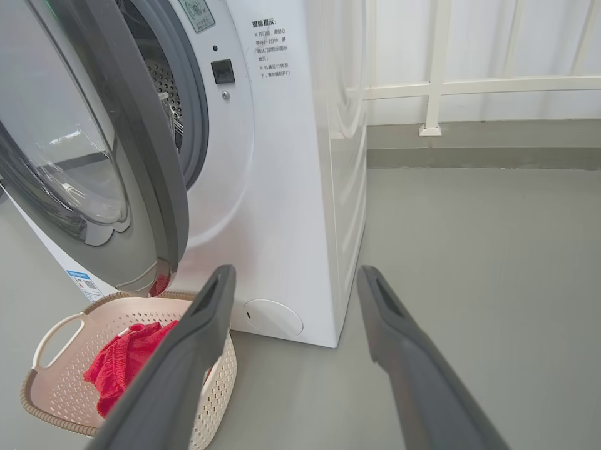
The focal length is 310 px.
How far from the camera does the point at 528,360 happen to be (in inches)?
18.92

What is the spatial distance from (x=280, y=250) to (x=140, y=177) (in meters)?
0.217

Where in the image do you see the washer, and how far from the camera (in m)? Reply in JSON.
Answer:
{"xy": [287, 187], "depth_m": 0.342}

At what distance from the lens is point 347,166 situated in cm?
46.4

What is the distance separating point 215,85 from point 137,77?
5.35 inches

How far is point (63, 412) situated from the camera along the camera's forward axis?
0.432 metres

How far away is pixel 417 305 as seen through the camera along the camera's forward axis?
59.0cm

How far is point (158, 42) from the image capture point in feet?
0.979

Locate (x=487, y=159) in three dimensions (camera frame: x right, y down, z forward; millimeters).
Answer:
(557, -195, 937)

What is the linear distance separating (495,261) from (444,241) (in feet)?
0.357

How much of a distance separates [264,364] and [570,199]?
2.809ft

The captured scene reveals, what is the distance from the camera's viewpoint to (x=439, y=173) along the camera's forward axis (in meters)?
0.984

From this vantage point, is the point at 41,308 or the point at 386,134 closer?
the point at 41,308

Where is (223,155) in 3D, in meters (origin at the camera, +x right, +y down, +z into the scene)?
(-0.091, -0.081, 0.359)

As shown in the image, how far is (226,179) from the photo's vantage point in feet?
1.234

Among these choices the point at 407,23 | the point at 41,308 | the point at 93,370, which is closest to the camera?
the point at 93,370

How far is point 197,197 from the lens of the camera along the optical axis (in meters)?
0.411

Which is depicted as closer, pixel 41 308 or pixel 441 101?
pixel 41 308
